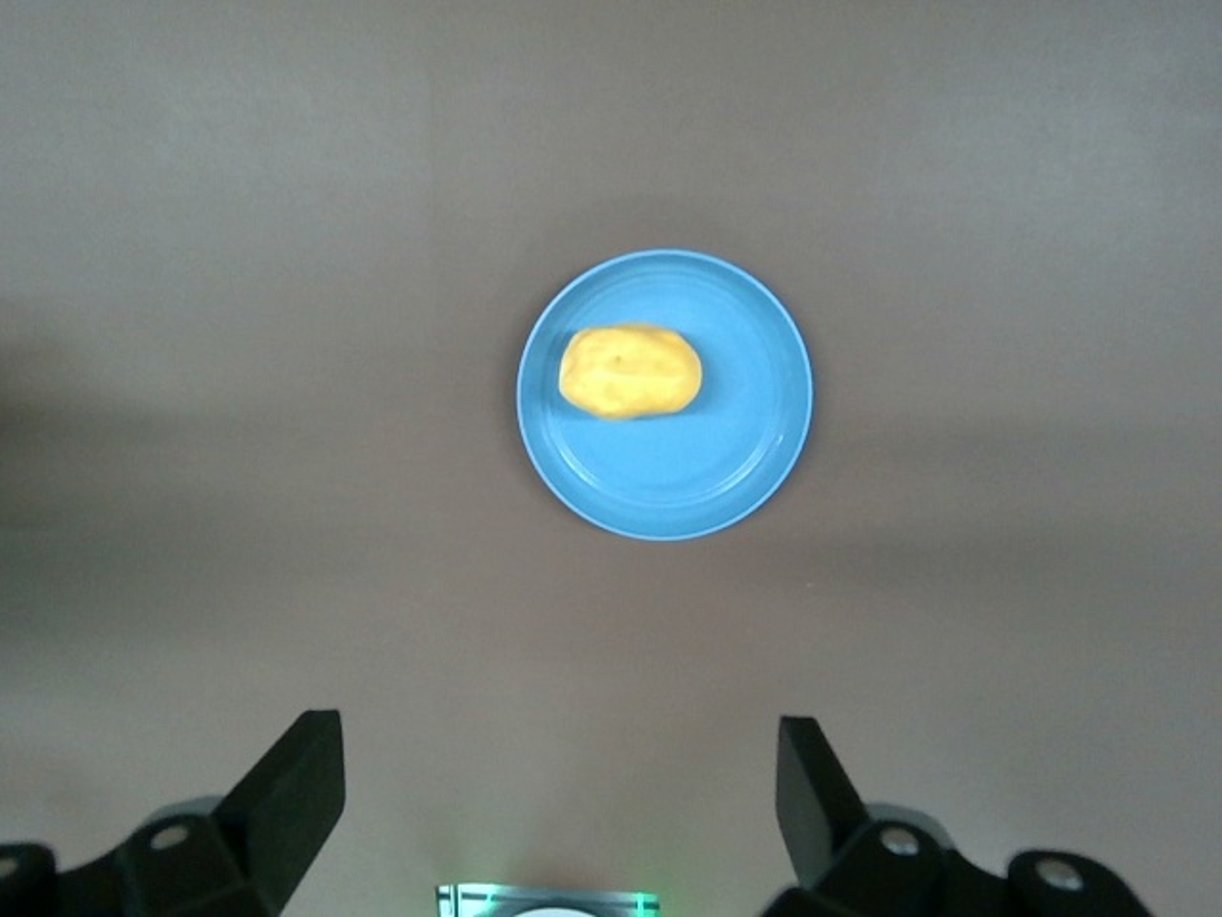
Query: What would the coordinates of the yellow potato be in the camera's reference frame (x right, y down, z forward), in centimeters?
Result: (0.4, -5.6, 46.1)
